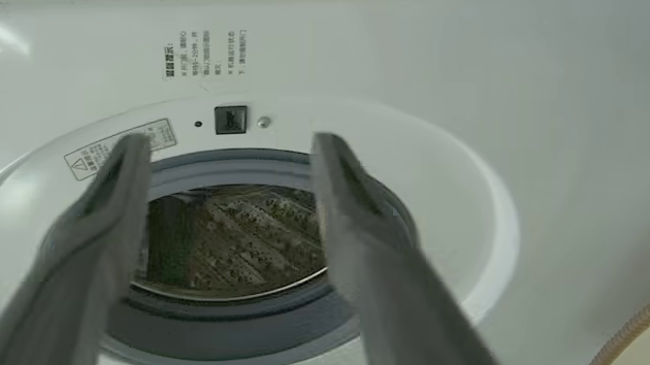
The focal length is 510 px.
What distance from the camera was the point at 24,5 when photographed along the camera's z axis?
238 millimetres

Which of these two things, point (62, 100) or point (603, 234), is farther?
point (603, 234)

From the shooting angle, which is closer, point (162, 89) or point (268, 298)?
point (162, 89)

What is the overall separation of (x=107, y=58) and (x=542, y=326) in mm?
541

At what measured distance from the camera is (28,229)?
0.375 m

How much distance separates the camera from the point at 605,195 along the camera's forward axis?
1.515 ft

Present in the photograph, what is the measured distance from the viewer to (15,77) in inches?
10.34

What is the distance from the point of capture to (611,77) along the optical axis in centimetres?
36.8

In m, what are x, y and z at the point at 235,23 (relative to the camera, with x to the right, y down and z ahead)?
(-0.048, -0.088, 0.272)

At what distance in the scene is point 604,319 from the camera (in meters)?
0.635

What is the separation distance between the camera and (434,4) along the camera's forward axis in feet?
0.968

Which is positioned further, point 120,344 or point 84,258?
point 120,344

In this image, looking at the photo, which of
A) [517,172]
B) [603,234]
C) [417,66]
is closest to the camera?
[417,66]

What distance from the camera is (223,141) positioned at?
0.358 metres

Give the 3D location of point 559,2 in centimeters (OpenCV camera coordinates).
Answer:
(13.5, -10.5, 31.4)

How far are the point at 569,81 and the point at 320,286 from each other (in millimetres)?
379

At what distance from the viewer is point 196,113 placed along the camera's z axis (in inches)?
13.16

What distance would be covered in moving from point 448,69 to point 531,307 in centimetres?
34.2

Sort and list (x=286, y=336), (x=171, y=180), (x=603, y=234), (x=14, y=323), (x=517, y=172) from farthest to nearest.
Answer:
(x=286, y=336), (x=603, y=234), (x=517, y=172), (x=171, y=180), (x=14, y=323)

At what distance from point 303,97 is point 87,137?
0.494 feet

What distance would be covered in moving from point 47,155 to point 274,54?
0.580ft

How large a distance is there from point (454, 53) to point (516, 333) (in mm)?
398

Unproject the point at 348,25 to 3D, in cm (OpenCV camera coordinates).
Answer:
(1.3, -9.0, 29.0)
